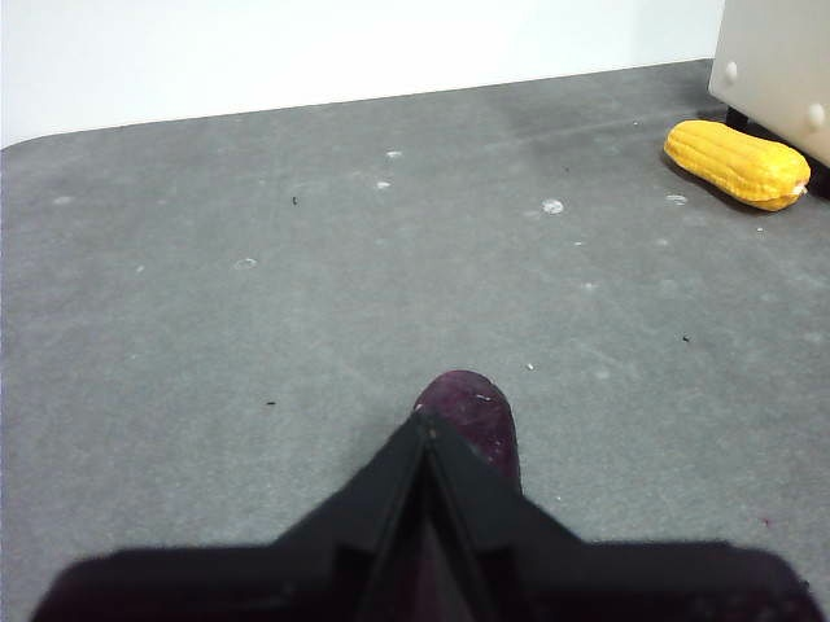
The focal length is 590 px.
Input: fingertips to the yellow bumpy corn cob, full move in tool frame pls
1: 0.226 m to the right, 0.019 m up and 0.297 m forward 2: 0.226 m to the left, 0.019 m up and 0.297 m forward
Output: 1: 0.226 m to the right, 0.019 m up and 0.297 m forward
